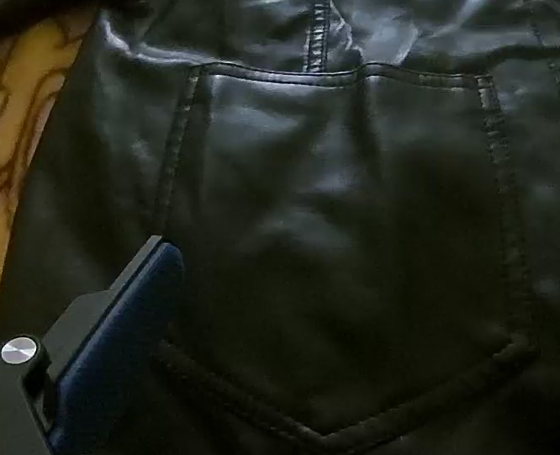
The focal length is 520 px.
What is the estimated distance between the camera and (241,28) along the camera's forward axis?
0.235 m

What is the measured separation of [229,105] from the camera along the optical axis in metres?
0.207

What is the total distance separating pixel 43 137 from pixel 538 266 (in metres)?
0.199

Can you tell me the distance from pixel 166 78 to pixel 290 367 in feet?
0.429

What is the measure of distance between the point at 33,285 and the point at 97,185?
46mm

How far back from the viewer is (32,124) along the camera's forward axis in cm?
23.1

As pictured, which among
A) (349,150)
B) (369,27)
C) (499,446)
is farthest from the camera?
(369,27)

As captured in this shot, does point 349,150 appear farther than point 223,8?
No

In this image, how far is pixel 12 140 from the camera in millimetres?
229

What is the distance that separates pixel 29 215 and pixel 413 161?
14.9cm

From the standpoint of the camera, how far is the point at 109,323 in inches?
3.68

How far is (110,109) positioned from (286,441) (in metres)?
0.144

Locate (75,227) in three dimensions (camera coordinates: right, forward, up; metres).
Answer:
(-0.077, 0.184, -0.003)

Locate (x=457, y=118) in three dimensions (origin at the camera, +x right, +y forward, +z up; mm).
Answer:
(70, 192, 42)

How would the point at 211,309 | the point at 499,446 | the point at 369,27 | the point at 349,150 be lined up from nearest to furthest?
the point at 499,446
the point at 211,309
the point at 349,150
the point at 369,27

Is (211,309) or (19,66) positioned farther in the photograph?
(19,66)

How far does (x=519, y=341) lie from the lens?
6.03 inches

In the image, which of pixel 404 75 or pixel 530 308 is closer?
pixel 530 308

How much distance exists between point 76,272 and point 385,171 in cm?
11.8

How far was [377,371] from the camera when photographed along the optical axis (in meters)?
0.156

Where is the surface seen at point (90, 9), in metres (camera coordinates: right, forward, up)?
(-0.110, 0.255, 0.111)

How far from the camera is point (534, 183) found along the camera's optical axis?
17.6cm

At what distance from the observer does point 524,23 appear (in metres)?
0.218
